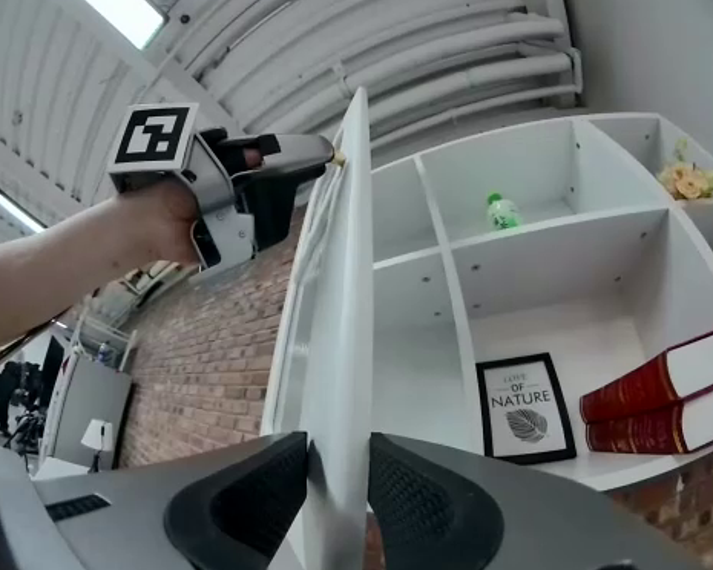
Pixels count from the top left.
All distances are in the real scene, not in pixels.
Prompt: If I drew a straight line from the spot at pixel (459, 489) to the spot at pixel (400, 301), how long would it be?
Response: ~40.5 cm

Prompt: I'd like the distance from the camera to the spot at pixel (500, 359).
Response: ~41.4 cm

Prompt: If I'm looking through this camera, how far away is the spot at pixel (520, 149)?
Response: ~46.8 cm

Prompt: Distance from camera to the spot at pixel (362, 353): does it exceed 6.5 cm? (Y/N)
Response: Y

